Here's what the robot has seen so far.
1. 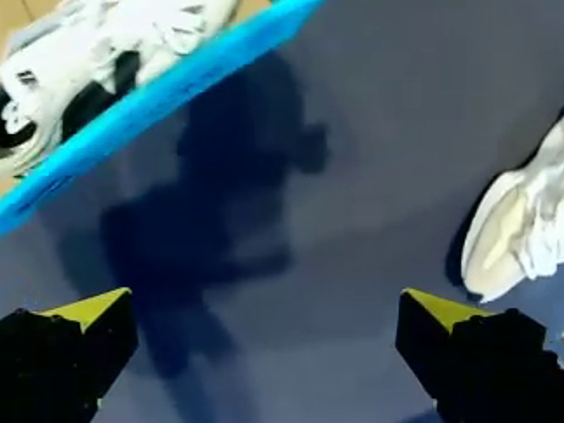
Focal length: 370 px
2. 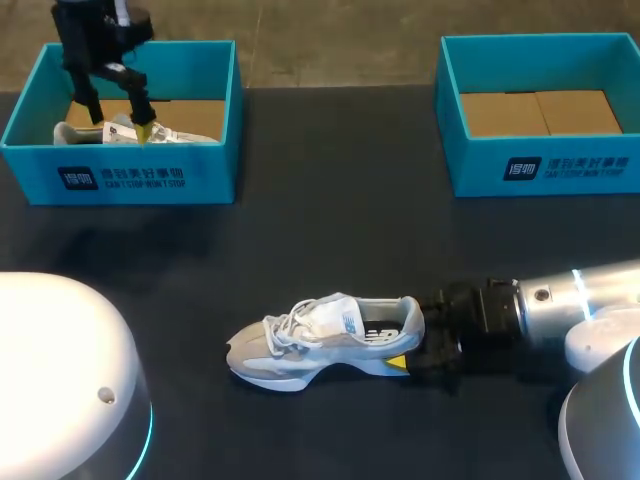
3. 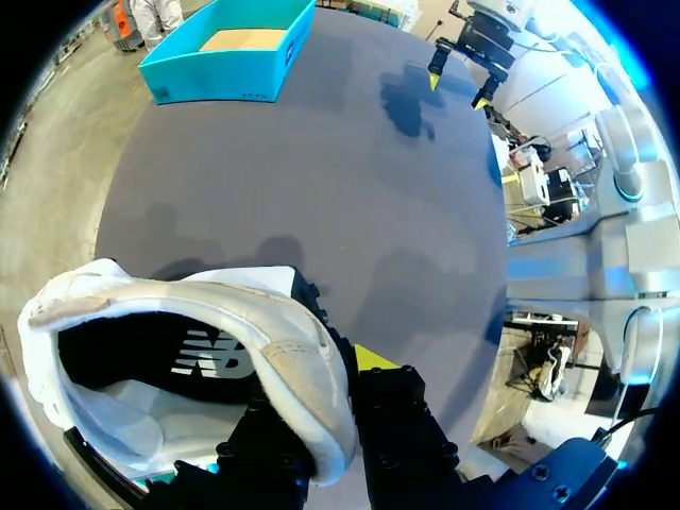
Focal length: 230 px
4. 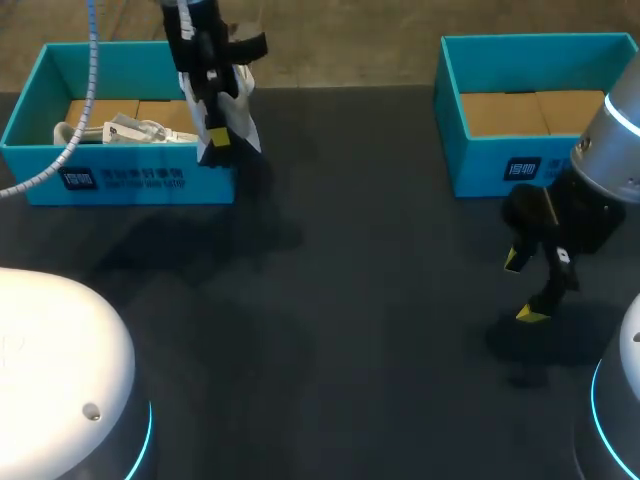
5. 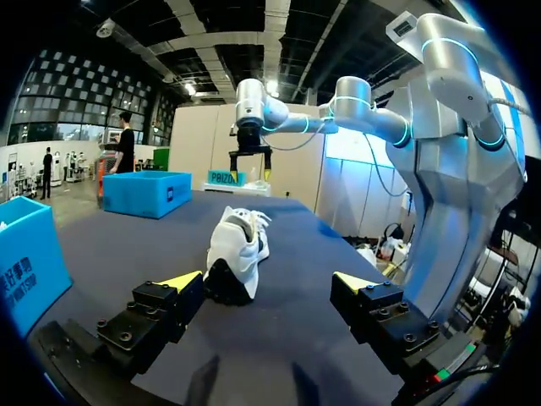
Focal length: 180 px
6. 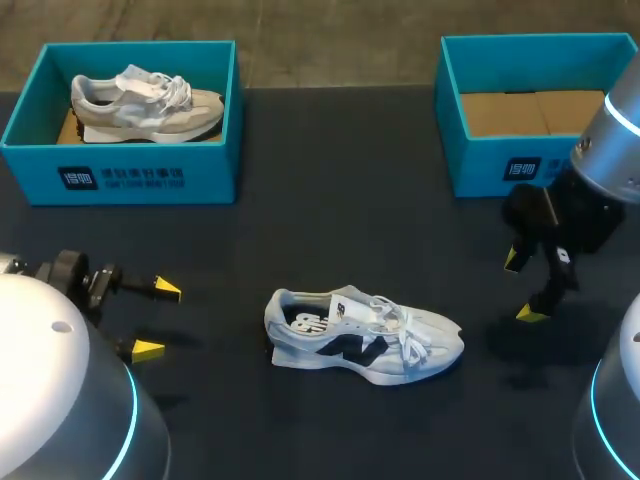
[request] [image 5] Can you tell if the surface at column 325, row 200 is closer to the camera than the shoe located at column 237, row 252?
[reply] no
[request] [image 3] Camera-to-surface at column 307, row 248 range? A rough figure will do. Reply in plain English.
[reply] 36 cm from the camera.
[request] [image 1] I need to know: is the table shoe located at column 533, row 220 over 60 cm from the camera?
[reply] no
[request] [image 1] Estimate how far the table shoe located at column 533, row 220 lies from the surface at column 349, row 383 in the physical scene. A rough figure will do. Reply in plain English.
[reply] My estimate is 30 cm.
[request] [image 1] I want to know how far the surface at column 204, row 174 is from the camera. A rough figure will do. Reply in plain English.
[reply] That's 34 cm.
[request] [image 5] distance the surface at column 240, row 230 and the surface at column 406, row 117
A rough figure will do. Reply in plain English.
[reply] Somewhere around 68 cm.
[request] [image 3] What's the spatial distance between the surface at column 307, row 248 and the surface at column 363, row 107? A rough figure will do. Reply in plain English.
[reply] Around 34 cm.
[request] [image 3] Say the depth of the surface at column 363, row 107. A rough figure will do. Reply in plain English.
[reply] 41 cm.
